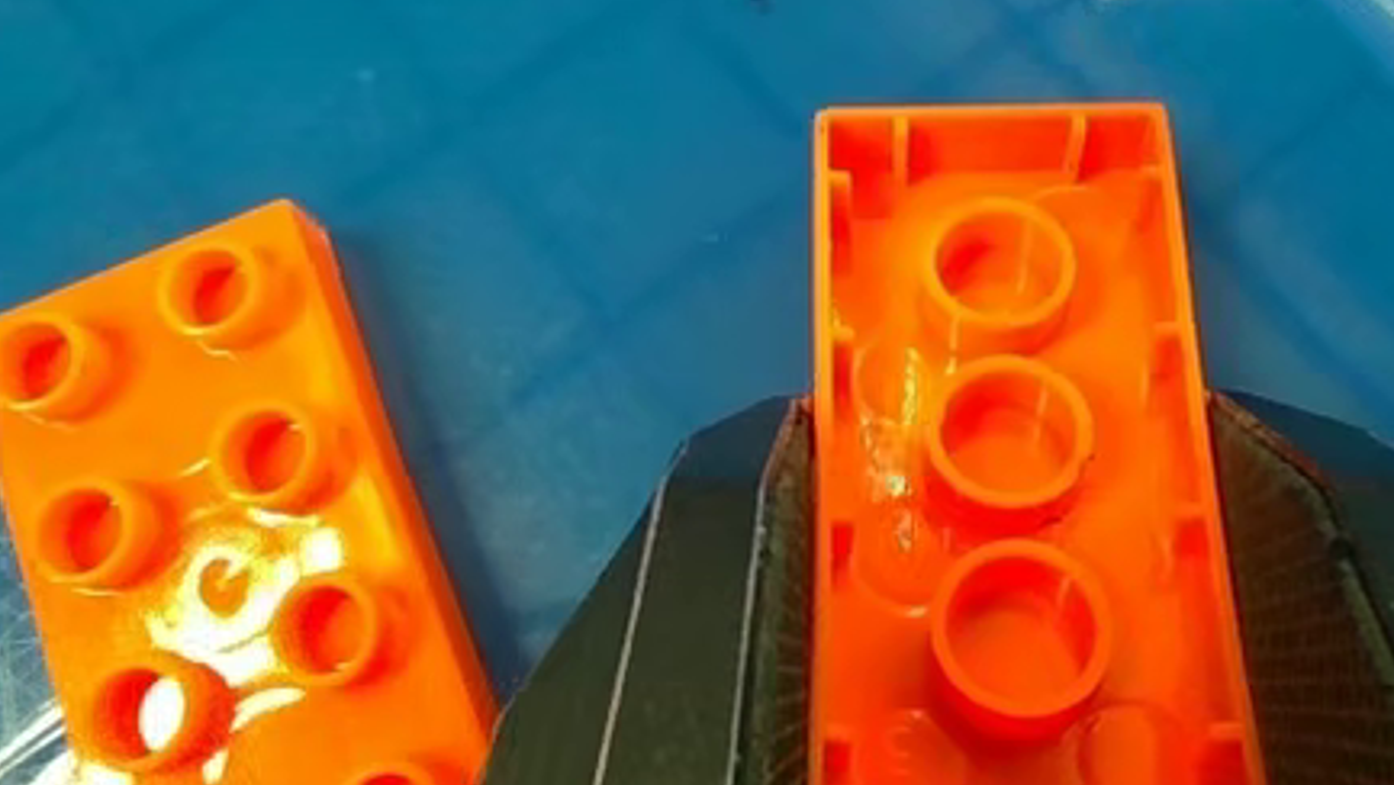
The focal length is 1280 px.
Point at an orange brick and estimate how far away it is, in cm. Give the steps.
Location: (272, 693)
Edges: (49, 666), (434, 562)
Size in the image = √((434 − 49)² + (666 − 562)²) = 399 px
Actual size ≈ 3.2 cm
Depth = focal length × actual size ÷ size in the image = 1280 × 3.2 ÷ 399 = 10.3 cm
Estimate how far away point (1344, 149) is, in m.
0.12
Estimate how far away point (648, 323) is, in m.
0.12
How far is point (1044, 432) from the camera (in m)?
0.10
